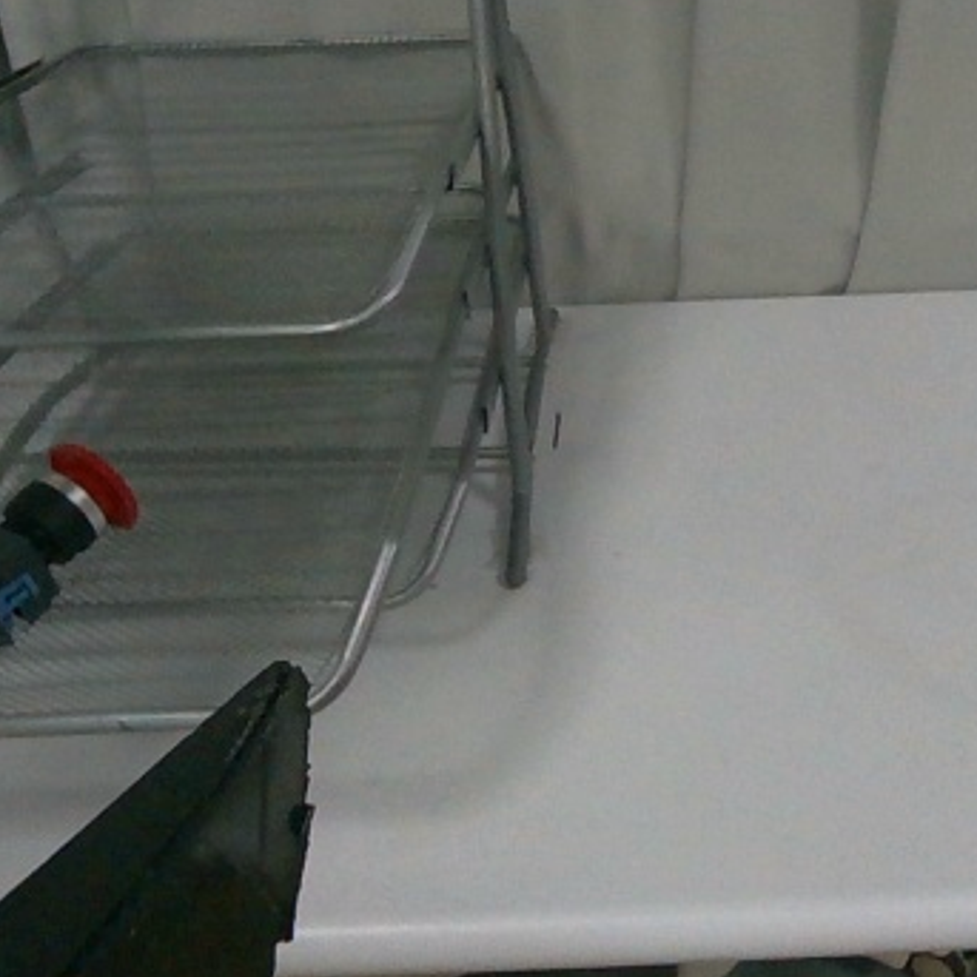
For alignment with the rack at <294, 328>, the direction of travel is left.
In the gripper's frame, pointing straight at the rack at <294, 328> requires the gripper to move down.
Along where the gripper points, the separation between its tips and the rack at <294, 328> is 27.9 cm.
